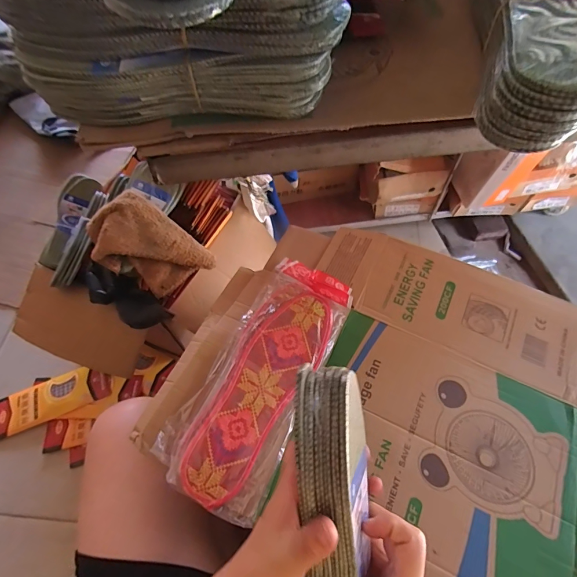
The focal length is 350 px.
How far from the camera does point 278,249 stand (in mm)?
531

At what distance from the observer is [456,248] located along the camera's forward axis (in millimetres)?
1142

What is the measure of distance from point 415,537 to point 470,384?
8.77 inches

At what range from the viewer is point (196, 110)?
0.266m

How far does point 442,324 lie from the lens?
1.539 feet

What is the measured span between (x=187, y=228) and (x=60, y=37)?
0.509m

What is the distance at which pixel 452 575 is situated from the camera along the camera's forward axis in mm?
331

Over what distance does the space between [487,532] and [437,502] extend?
50 millimetres

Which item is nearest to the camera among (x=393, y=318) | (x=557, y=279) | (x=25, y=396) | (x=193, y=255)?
(x=393, y=318)

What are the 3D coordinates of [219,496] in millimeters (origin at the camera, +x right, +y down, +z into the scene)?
(-68, 204, 347)

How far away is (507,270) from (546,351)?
2.607ft

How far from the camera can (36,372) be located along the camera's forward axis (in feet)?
3.072

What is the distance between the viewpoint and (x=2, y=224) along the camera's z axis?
1.130m

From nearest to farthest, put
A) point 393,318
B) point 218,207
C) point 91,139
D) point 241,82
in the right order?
point 241,82 < point 91,139 < point 393,318 < point 218,207

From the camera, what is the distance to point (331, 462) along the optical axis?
9.82 inches

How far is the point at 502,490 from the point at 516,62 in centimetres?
39.5

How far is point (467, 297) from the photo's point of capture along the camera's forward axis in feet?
1.602

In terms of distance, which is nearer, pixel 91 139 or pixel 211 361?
pixel 91 139

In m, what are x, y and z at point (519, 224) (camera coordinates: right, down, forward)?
(0.752, -0.209, 1.153)

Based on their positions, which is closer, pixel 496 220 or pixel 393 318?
pixel 393 318

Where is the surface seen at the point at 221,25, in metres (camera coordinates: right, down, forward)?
(-0.041, -0.159, 0.214)

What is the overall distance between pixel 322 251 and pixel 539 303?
30.5 cm

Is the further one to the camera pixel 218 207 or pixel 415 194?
pixel 415 194
